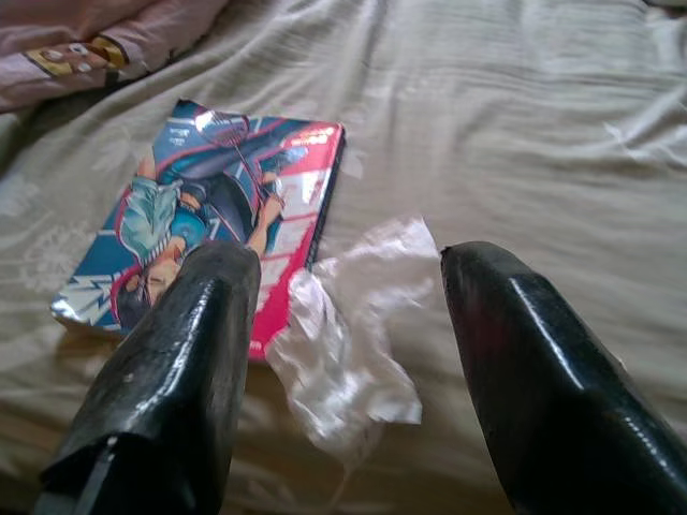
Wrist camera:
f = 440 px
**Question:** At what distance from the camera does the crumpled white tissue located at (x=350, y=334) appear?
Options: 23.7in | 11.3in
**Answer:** 11.3in

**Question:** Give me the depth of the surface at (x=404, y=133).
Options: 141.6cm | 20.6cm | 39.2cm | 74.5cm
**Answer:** 39.2cm

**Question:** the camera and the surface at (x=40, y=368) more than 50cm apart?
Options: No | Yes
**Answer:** No

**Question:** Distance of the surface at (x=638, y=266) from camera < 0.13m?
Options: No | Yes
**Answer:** No

